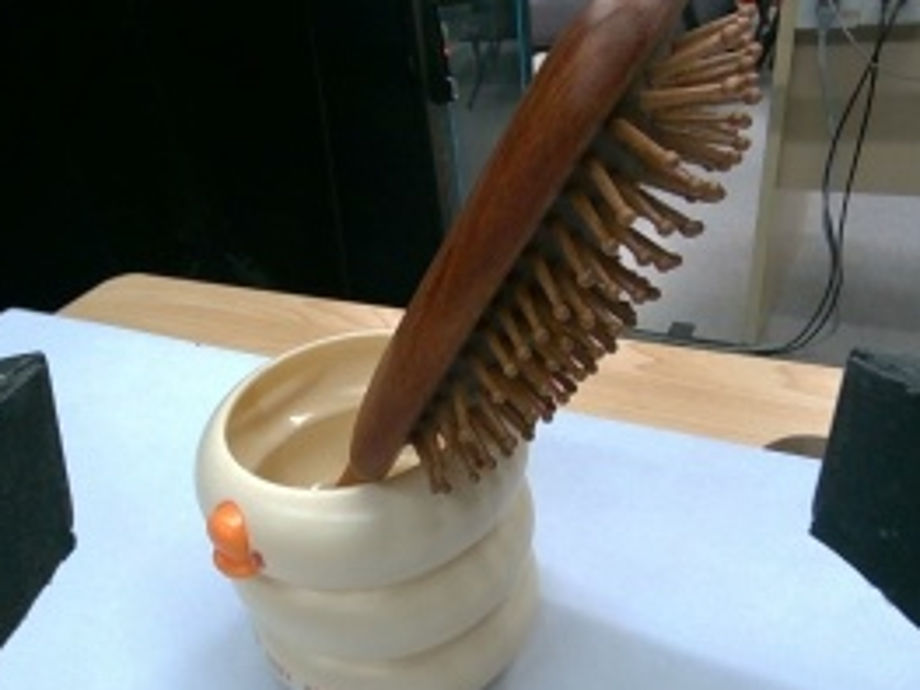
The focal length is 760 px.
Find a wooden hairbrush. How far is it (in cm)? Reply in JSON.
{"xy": [529, 295], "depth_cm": 15.0}
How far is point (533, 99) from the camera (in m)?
0.13
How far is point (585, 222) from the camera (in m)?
0.14
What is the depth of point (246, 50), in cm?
128.1
